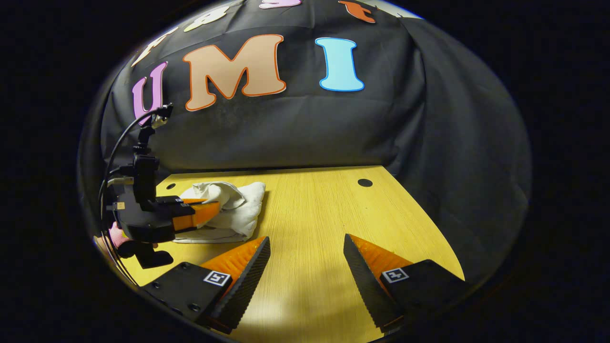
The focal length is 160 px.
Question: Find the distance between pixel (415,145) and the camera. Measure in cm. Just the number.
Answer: 56.6

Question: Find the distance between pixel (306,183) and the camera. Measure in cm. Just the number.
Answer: 54.9

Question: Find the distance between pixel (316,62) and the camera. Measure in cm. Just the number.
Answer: 39.8

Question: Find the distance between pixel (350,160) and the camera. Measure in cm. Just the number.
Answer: 60.9

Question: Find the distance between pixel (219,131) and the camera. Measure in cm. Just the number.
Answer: 49.3

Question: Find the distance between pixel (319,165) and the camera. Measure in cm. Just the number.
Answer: 62.0

